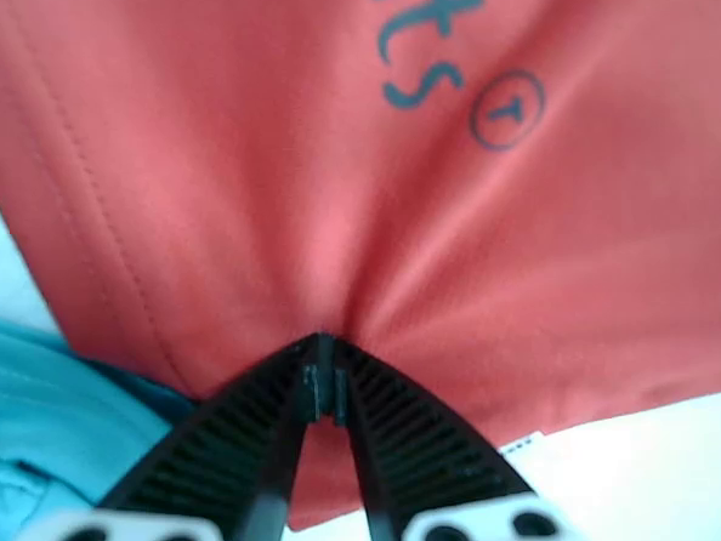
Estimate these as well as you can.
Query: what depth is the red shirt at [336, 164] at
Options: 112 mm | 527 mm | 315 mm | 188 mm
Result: 112 mm
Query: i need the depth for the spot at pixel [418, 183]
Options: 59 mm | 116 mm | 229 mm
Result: 116 mm
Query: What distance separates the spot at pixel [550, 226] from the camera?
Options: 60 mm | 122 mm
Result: 122 mm
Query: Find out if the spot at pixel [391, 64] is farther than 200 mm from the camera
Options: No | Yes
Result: No
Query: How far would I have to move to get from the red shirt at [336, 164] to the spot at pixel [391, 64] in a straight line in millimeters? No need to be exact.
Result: 22 mm
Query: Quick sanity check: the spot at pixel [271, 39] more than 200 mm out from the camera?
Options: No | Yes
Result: No
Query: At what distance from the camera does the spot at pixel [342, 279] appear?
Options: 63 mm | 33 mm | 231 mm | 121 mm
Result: 121 mm
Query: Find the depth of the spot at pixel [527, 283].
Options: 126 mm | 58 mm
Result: 126 mm
